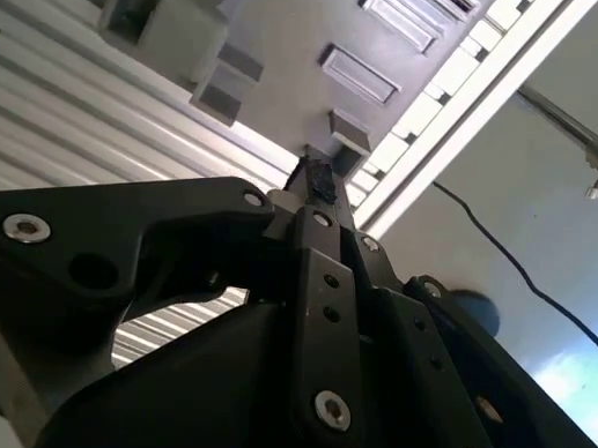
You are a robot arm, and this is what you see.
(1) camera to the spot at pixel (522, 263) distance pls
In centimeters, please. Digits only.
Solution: 145.1
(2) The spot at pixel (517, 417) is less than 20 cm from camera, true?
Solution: yes
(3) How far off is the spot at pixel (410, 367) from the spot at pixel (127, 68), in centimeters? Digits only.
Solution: 32.4
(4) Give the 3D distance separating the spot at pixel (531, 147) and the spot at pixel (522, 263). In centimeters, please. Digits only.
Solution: 41.3
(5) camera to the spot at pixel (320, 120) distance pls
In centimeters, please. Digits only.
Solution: 34.6
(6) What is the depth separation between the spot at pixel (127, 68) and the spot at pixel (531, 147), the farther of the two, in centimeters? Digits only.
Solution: 89.1
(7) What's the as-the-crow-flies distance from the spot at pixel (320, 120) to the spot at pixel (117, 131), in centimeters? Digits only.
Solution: 16.2
